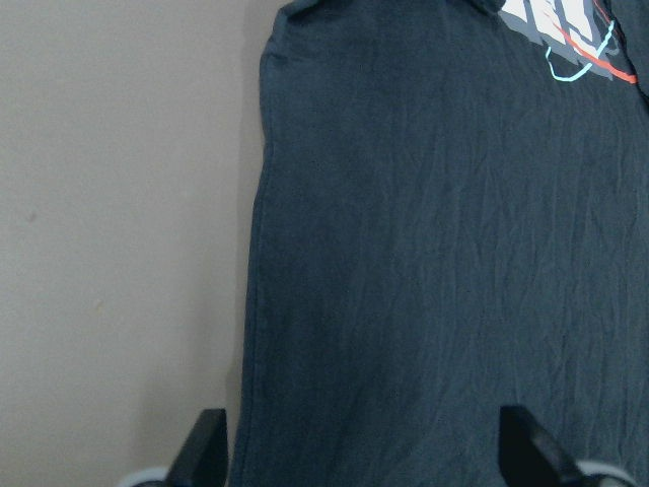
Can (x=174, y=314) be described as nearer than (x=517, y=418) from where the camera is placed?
No

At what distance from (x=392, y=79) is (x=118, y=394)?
0.244 m

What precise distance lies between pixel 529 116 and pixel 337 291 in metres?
0.227

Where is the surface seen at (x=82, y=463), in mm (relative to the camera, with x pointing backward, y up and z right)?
(-189, -87, -98)

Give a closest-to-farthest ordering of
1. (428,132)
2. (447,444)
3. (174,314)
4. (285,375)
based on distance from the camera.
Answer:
(174,314)
(285,375)
(447,444)
(428,132)

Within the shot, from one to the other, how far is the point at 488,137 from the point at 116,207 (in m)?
0.261

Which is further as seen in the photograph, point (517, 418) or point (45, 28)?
point (45, 28)

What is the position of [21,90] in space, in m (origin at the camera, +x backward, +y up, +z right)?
(-0.204, 0.067, -0.132)

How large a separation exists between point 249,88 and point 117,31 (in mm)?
70

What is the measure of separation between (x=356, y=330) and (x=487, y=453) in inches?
4.87

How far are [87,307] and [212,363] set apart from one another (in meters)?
0.060

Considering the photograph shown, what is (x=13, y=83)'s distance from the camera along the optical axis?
0.203m

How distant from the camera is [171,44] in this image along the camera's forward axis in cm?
24.3

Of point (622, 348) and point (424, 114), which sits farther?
point (622, 348)

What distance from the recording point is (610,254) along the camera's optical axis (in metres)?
0.394

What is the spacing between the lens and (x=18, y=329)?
0.187 meters

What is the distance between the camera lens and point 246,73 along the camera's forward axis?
0.261 m

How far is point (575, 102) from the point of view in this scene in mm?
408

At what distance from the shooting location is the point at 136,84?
0.755ft

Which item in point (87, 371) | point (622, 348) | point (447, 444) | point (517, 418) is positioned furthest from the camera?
point (622, 348)

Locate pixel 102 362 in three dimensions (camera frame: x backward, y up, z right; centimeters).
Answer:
(-19.9, -4.9, -9.4)

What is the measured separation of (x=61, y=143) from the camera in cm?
20.8

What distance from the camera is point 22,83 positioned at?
0.205 meters
